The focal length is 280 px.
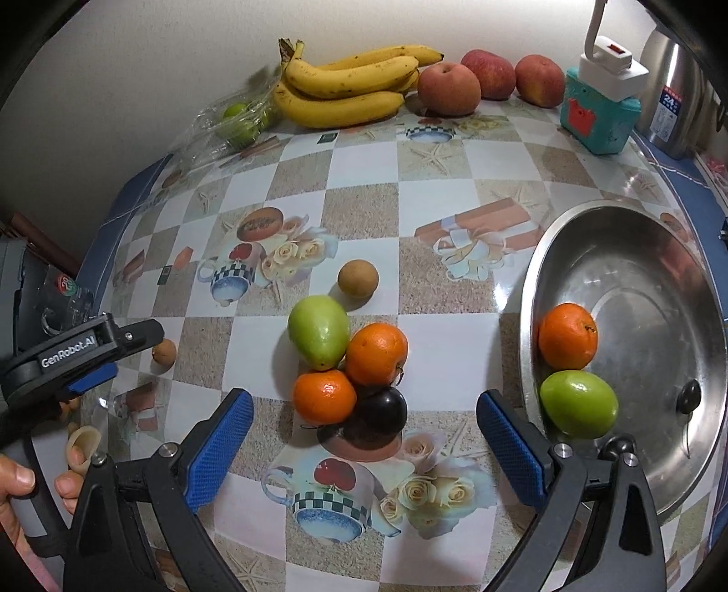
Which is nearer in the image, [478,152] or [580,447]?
[580,447]

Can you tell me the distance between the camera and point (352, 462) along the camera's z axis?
0.156 meters

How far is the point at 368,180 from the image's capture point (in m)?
0.235

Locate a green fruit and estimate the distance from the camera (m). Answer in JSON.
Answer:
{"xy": [320, 331], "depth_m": 0.150}

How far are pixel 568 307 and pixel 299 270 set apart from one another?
0.192m

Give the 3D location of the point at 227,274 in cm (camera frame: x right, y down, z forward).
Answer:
(-12.5, -3.6, 23.5)

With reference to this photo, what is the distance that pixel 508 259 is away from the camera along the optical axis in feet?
0.587

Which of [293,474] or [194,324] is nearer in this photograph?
[293,474]

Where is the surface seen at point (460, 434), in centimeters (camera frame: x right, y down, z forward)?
(5.9, 7.2, 14.8)

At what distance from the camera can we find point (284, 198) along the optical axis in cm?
25.2

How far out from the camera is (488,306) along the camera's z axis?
0.172 m

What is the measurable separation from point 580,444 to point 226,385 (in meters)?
0.258

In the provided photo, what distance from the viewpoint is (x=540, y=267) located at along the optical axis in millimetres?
139

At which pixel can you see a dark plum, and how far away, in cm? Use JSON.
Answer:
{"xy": [381, 408], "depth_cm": 14.4}

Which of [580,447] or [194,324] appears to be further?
[194,324]

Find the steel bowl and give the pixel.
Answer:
[637, 273]

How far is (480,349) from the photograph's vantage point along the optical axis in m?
0.164

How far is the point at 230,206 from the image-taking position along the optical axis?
0.892 ft

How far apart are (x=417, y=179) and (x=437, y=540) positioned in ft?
0.904

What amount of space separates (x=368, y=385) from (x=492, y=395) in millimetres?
72

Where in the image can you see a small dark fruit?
[690,395]
